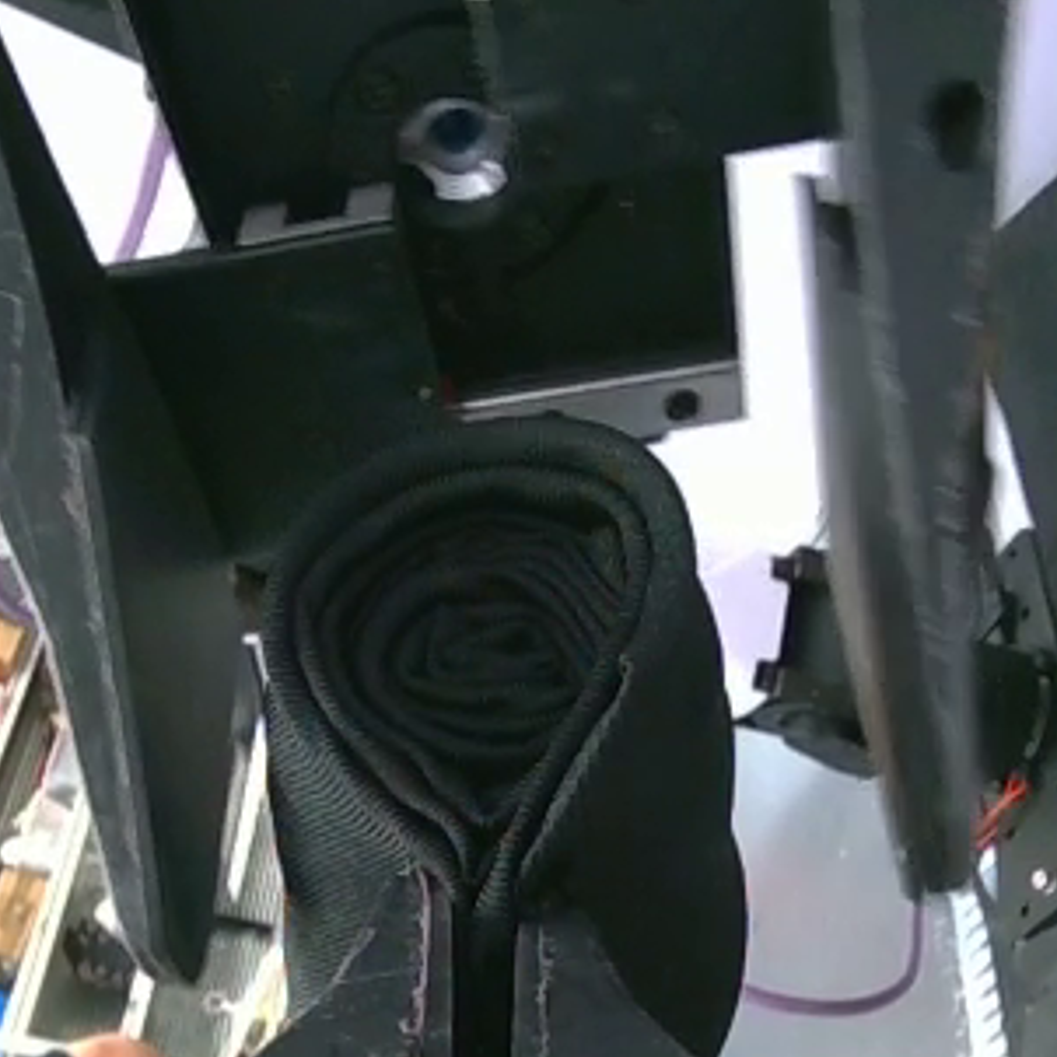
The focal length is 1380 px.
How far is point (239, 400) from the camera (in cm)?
18.8
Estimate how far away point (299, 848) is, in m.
0.151
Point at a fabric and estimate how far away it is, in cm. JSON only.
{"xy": [495, 670], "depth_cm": 14.9}
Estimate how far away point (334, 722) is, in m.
0.145
